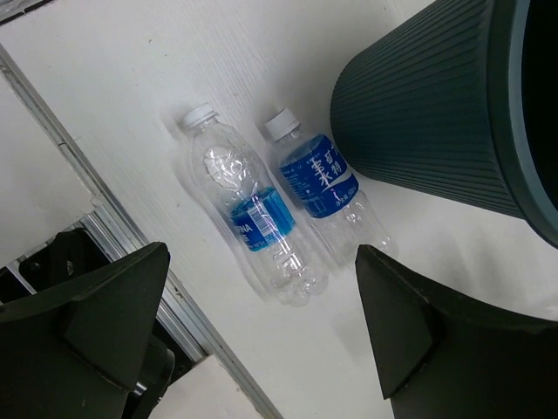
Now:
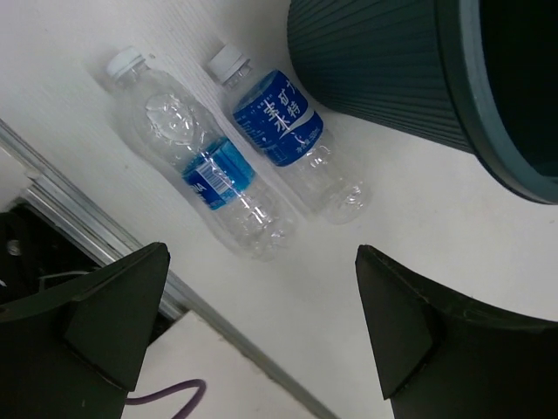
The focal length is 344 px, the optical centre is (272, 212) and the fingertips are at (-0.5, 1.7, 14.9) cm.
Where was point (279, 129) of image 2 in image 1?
[323, 183]
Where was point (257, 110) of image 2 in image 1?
[305, 165]
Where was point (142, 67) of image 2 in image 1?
[212, 121]
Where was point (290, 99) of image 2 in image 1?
[334, 159]
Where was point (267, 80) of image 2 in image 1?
[315, 142]
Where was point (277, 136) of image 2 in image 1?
[320, 190]
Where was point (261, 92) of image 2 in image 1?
[310, 150]
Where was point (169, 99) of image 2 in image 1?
[230, 149]
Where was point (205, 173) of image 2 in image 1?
[254, 215]
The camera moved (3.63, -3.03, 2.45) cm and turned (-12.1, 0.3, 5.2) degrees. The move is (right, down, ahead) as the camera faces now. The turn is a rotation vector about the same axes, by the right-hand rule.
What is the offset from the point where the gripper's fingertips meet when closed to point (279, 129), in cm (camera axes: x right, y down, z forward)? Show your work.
In image 1: (323, 183)
Lens distortion: small
With the camera's turn undone = (323, 183) rotated by (12.1, -0.3, -5.2) degrees = (317, 103)
Disparity in x = 317 − 279 = 38 px
Pixels from centre = 317 − 272 = 45 px
Depth = (focal length × move right − pixels from centre × move ahead) / disparity = (344 × 3.63 − 45 × 2.45) / 38 = (1248.72 − 110.25) / 38 = 1138.47 / 38 = 30.0 cm
Right of the camera = (x − centre x) × depth / focal length = (279 − 272) × 30.0 / 344 = 0.6 cm
Down from the camera = (y − centre y) × depth / focal length = (129 − 212) × 30.0 / 344 = -7.2 cm
From the fingertips = (right, down, depth) − fingertips = (0.6, -7.2, 30.0) − (-0.5, 1.7, 14.9) = (1.1, -8.9, 15.1) cm
If I closed now, would that point be between the fingertips? no
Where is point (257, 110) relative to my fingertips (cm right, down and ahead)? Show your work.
In image 1: (305, 165)
Lens distortion: small
With the camera's turn undone = (305, 165) rotated by (12.1, -0.3, -5.2) degrees = (297, 85)
Disparity in x = 297 − 257 = 40 px
Pixels from centre = 297 − 272 = 25 px
Depth = (focal length × move right − pixels from centre × move ahead) / disparity = (344 × 3.63 − 25 × 2.45) / 40 = (1248.72 − 61.25) / 40 = 1187.47 / 40 = 29.7 cm
Right of the camera = (x − centre x) × depth / focal length = (257 − 272) × 29.7 / 344 = -1.3 cm
Down from the camera = (y − centre y) × depth / focal length = (110 − 212) × 29.7 / 344 = -8.8 cm
From the fingertips = (right, down, depth) − fingertips = (-1.3, -8.8, 29.7) − (-0.5, 1.7, 14.9) = (-0.8, -10.5, 14.8) cm
If I closed now, would that point be between the fingertips? no
